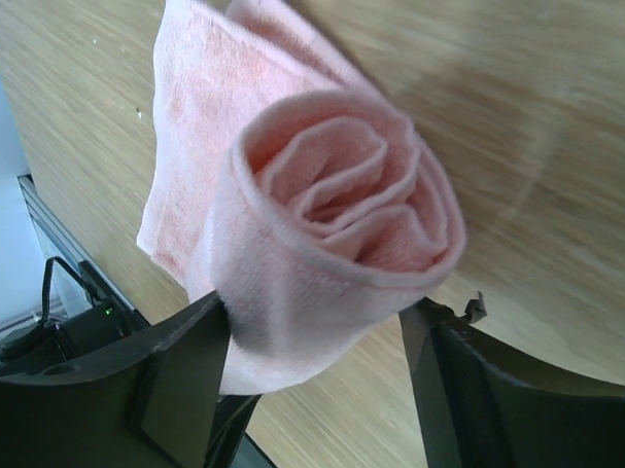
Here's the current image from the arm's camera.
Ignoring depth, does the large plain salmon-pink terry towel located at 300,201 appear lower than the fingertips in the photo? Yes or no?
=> No.
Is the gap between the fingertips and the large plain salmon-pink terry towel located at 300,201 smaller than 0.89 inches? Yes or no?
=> No.
